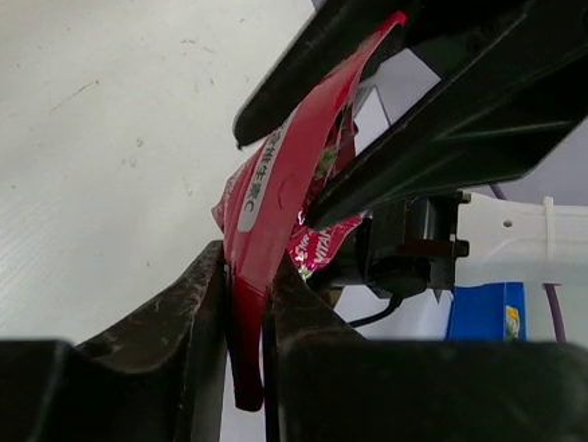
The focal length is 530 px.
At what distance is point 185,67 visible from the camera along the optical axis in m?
0.396

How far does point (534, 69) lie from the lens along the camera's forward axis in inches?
4.57

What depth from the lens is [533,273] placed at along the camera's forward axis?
0.412 metres

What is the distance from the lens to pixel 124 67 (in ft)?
1.126

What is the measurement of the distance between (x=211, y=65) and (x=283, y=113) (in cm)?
30.2

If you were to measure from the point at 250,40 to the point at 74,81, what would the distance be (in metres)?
0.205

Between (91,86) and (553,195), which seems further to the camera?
(553,195)

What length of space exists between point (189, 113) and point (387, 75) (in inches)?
14.60

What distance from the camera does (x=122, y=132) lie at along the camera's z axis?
33.7 centimetres

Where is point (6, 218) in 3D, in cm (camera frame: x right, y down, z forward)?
(-15.0, -0.1, 26.5)

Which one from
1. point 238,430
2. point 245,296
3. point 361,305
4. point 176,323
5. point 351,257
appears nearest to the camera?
point 176,323

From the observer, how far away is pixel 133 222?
1.111 feet

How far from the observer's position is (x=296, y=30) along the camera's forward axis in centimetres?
54.7

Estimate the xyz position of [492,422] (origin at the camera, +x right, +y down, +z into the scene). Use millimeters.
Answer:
(12, 12, 32)

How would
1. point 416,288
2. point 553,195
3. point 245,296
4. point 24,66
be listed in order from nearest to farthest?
1. point 245,296
2. point 24,66
3. point 416,288
4. point 553,195

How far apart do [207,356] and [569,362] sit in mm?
73

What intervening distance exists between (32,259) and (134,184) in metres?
0.087

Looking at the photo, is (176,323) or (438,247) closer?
(176,323)

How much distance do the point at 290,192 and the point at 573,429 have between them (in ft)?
0.301

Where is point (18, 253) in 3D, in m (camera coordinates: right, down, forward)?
(-0.145, 0.017, 0.270)

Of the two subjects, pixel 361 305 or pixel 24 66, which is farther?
pixel 361 305

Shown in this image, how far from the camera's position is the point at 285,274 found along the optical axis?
0.116 meters

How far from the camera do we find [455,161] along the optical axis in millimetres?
152
